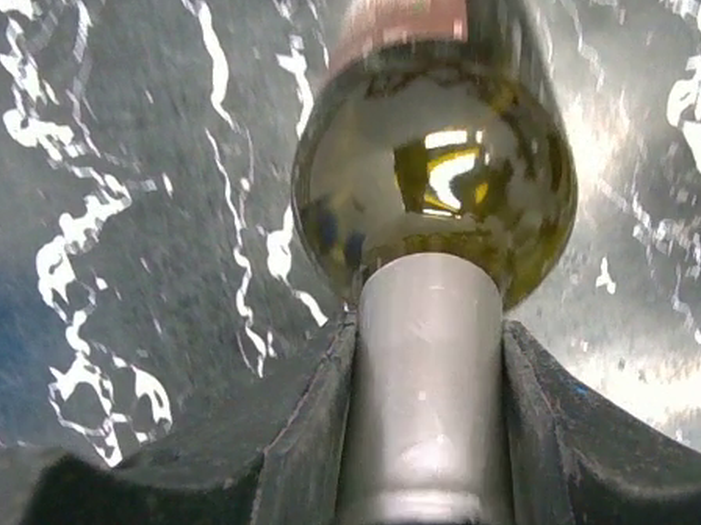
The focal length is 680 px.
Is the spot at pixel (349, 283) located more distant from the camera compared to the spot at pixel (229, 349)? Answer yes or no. No
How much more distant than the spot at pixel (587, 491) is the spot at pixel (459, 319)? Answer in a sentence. Relative to the spot at pixel (587, 491), the spot at pixel (459, 319) is further back by 2.6 in.
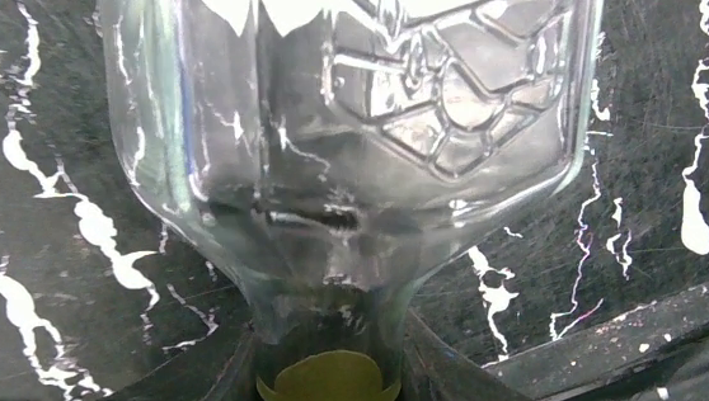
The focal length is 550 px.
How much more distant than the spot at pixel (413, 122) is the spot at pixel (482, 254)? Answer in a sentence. Relative to the spot at pixel (413, 122), the spot at pixel (482, 254) is further back by 2.8 in.
